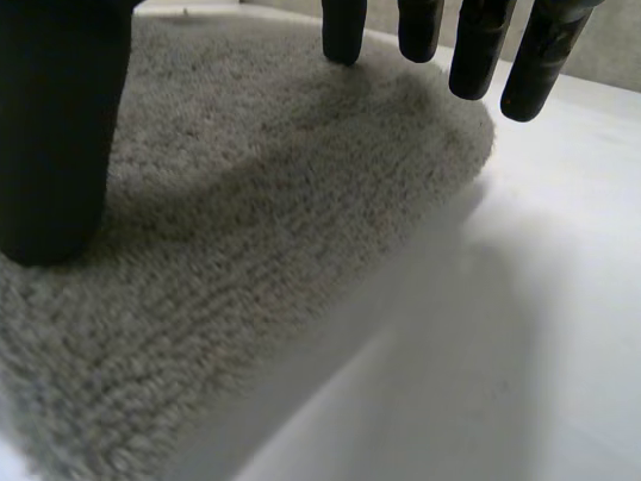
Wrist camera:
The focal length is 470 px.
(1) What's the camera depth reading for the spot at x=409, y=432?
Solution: ~5.3 inches.
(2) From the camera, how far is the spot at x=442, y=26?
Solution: ~25.3 inches.
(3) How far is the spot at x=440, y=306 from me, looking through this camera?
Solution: ~7.0 inches.
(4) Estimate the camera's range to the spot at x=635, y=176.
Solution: ~11.2 inches.
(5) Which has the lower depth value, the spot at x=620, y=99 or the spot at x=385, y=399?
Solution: The spot at x=385, y=399.
